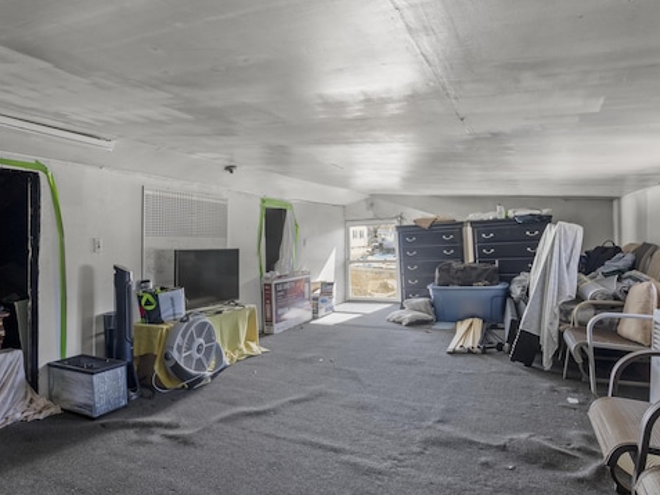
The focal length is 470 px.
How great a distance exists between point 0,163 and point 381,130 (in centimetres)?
264

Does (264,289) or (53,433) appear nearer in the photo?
(53,433)

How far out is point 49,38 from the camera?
1.53 metres

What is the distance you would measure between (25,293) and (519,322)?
468cm

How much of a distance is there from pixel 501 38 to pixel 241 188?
4.50m

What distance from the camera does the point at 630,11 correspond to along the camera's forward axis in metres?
1.44

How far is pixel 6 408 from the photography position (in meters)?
3.09

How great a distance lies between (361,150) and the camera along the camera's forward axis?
12.3ft

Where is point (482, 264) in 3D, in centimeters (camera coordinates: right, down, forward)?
(226, 26, 729)

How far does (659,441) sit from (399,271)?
6679mm

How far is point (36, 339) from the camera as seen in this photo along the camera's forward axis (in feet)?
11.2

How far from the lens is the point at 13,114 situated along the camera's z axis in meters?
2.51

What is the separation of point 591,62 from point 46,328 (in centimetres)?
379

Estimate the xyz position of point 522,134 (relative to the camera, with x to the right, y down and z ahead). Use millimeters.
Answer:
(1203, -711, 3103)

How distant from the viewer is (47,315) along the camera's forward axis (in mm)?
3472

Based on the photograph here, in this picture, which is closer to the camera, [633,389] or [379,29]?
[379,29]

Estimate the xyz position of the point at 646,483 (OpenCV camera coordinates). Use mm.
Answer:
(880, 661, 1396)

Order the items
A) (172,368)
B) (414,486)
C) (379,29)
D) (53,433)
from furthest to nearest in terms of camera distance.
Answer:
1. (172,368)
2. (53,433)
3. (414,486)
4. (379,29)

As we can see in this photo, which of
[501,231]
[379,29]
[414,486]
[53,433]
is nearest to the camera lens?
[379,29]

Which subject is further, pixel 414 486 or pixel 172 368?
pixel 172 368

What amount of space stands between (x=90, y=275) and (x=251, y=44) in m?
2.95

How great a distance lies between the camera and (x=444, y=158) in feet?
13.3

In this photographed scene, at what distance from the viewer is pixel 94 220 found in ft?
12.6
